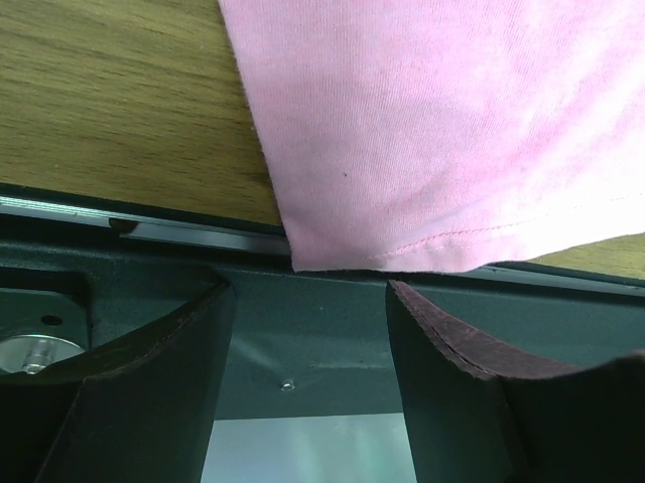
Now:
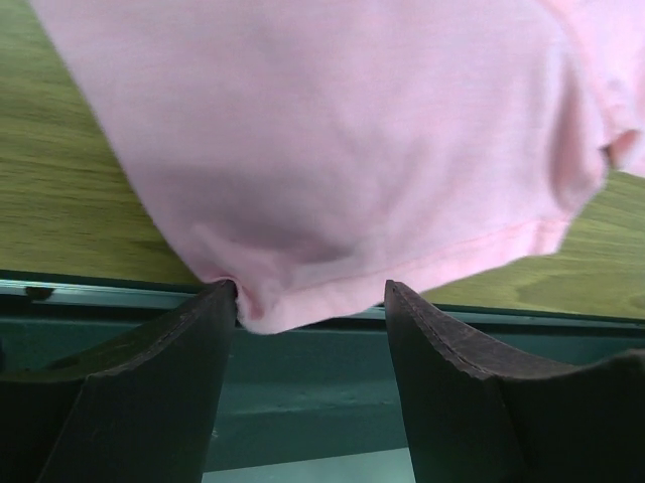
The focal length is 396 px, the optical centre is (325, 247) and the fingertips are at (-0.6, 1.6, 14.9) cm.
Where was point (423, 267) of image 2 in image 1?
[555, 225]
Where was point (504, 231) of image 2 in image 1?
out of view
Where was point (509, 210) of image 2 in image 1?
out of view
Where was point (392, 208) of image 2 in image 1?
[540, 152]
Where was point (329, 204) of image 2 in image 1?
[471, 141]
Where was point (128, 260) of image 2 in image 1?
[232, 194]
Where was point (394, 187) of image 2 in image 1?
[550, 126]
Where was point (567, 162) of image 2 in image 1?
out of view
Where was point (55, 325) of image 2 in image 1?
[142, 263]
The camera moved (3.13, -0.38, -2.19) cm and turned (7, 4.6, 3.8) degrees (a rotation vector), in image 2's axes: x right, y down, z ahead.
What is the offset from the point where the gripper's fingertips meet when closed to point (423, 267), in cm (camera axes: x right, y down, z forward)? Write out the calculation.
Match in image 1: (555, 225)
Lens distortion: small
Corrected for the turn = (555, 225) rotated by (-7, -4.6, -3.8) degrees = (514, 260)
Shift in x = 514 - 423 = 91 px
Pixels from centre = 514 - 325 = 189 px
Depth = (focal length × move right - pixels from centre × move ahead) / shift = (396 × 3.13 - 189 × (-2.19)) / 91 = (1239.48 - (-413.91)) / 91 = 1653.39 / 91 = 18.2 cm
Right of the camera = (x - centre x) × depth / focal length = (423 - 325) × 18.2 / 396 = 4.5 cm
Down from the camera = (y - centre y) × depth / focal length = (267 - 247) × 18.2 / 396 = 0.9 cm
Offset = (right, down, depth) - fingertips = (4.5, 0.9, 18.2) - (-0.6, 1.6, 14.9) = (5.1, -0.7, 3.3) cm
Between the fingers? no
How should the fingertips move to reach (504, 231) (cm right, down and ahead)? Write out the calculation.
Match in image 1: out of view, so can't triangulate
Estimated depth ≈ 18.3 cm
Right of the camera = (x - centre x) × depth / focal length = (504 - 325) × 18.3 / 396 = 8.3 cm
Down from the camera = (y - centre y) × depth / focal length = (231 - 247) × 18.3 / 396 = -0.7 cm
Offset = (right, down, depth) - fingertips = (8.3, -0.7, 18.3) - (-0.6, 1.6, 14.9) = (8.9, -2.3, 3.4) cm
Between the fingers? no
